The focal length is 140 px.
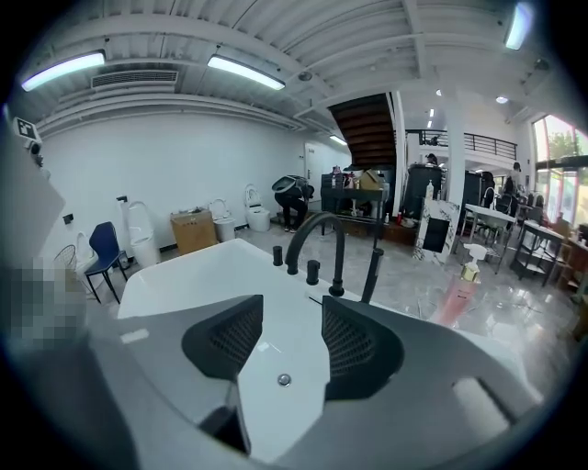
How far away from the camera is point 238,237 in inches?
103.77

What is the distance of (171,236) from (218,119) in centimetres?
244.5

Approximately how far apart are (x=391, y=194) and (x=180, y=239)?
152.09 inches

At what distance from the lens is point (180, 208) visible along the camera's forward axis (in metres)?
2.10

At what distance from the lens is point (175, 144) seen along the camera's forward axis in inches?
68.41

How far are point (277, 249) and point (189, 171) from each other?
260.0 centimetres

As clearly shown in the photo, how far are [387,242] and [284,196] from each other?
2018 mm

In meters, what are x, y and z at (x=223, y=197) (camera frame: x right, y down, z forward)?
(-1.448, -0.686, 2.660)

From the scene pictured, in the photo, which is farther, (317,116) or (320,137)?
(320,137)

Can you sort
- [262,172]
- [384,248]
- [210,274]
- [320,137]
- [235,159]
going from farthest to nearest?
[320,137] > [262,172] > [235,159] > [384,248] > [210,274]

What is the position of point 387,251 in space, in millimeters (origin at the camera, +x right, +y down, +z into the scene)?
(1365, 309, 1793)

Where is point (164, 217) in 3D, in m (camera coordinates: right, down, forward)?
(-2.264, -0.243, 1.921)

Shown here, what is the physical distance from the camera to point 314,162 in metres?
4.56

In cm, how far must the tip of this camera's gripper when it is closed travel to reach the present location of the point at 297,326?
39.4

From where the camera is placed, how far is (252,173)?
9.887 ft

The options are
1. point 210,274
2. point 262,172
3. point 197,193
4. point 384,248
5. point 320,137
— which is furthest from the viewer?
point 320,137

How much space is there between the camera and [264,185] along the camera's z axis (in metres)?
3.32

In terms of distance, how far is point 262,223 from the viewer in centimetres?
288.8

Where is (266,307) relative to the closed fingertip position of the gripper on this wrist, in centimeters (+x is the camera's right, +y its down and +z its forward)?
(-9.8, 24.6, 39.3)

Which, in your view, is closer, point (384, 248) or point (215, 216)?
point (384, 248)

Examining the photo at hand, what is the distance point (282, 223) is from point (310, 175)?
2.29m

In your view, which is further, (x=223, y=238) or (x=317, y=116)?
(x=317, y=116)

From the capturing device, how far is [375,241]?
1.89 meters

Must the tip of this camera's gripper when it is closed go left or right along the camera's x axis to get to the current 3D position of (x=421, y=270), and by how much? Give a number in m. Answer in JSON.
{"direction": "right", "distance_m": 1.550}

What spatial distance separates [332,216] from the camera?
1.051 ft

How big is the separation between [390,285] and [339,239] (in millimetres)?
1278

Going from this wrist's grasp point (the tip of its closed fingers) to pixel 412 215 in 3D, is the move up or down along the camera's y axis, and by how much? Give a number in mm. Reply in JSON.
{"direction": "up", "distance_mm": 317}
